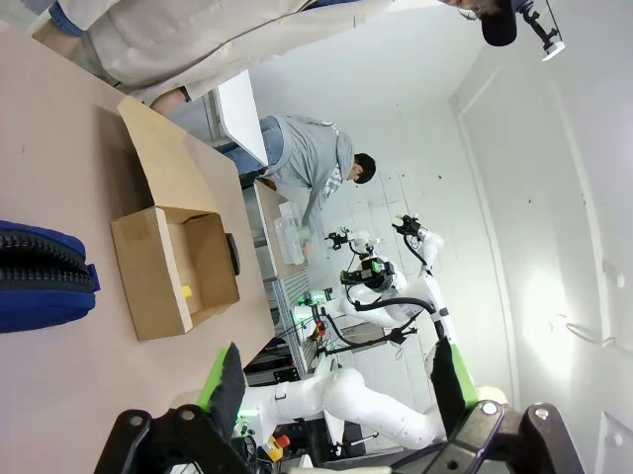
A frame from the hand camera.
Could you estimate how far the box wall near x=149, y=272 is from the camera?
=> 0.466 m
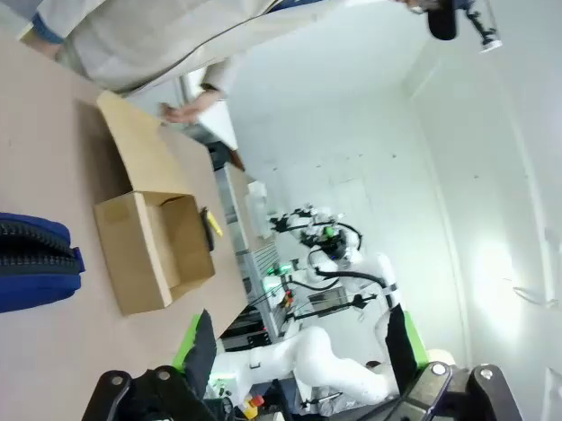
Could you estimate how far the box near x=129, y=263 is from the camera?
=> 0.458 m
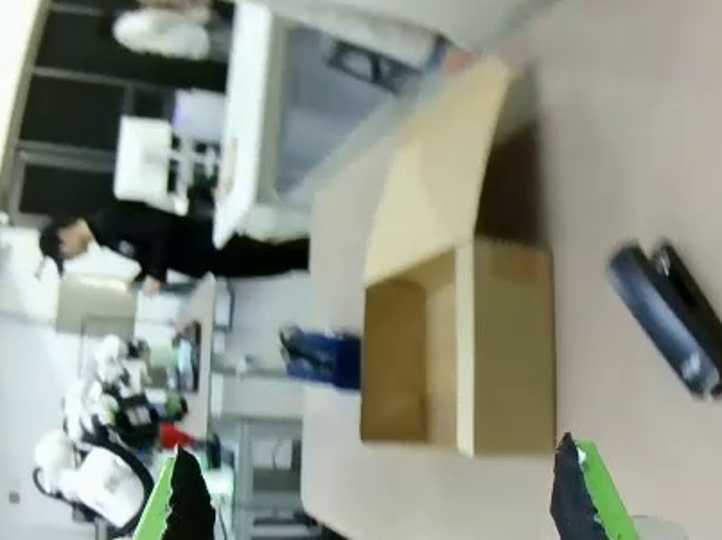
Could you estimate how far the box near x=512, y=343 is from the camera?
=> 0.539 m
